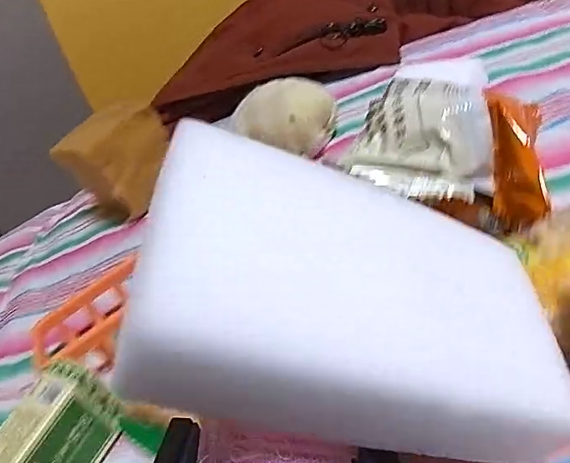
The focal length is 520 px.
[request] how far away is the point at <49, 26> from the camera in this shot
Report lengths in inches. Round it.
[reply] around 36in
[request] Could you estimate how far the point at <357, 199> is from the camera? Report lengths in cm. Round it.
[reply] around 12cm
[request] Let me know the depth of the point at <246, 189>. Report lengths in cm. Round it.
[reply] around 11cm
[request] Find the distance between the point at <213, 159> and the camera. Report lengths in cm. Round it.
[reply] around 11cm
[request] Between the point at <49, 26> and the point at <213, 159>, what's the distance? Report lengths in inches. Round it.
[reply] around 40in
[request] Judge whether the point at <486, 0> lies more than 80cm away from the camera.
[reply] no
